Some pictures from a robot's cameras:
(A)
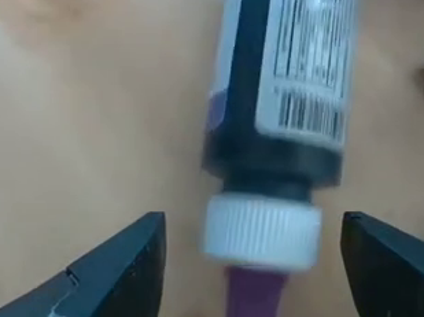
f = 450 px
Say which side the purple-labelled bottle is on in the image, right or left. right
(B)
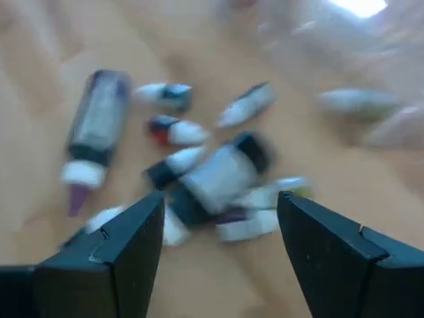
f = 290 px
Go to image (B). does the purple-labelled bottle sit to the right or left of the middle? left
